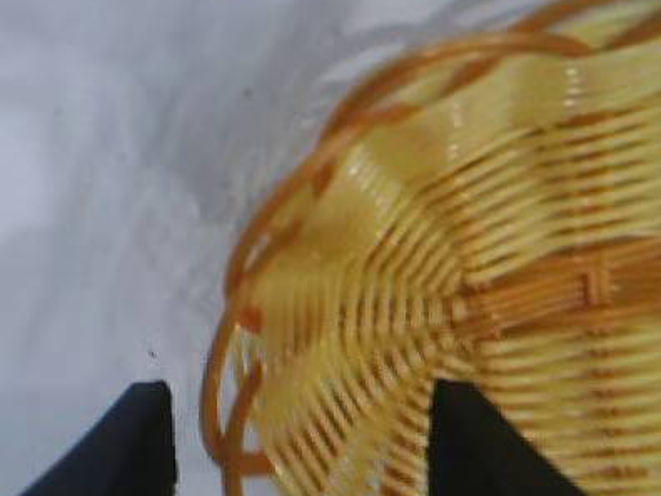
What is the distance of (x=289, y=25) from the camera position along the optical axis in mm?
169

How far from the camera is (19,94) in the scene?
16.8 cm

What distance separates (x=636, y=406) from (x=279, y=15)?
0.10 meters

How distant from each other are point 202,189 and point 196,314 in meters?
0.03

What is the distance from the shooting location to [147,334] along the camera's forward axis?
7.24 inches

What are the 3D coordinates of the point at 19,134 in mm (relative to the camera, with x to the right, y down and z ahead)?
(-62, -22, 170)

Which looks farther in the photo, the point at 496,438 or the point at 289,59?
the point at 289,59

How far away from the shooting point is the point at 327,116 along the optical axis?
6.87 inches

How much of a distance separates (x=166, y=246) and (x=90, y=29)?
45 millimetres

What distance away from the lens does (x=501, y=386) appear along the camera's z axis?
16.7cm

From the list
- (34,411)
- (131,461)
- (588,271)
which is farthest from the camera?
(34,411)

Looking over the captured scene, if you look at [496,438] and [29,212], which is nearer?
[496,438]

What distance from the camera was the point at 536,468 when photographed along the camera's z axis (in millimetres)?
96

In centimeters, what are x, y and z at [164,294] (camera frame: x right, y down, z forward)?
(-3.5, 1.0, 18.2)

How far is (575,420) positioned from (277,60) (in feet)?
0.30

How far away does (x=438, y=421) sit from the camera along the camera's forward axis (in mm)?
117

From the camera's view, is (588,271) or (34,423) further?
(34,423)

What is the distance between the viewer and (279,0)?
16.8 cm

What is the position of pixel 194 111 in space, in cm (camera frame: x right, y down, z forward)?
(-2.7, -2.7, 17.2)

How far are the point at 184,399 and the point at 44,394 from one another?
0.03m

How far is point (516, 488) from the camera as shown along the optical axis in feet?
0.30

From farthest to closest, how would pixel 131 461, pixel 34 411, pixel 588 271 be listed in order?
1. pixel 34 411
2. pixel 588 271
3. pixel 131 461
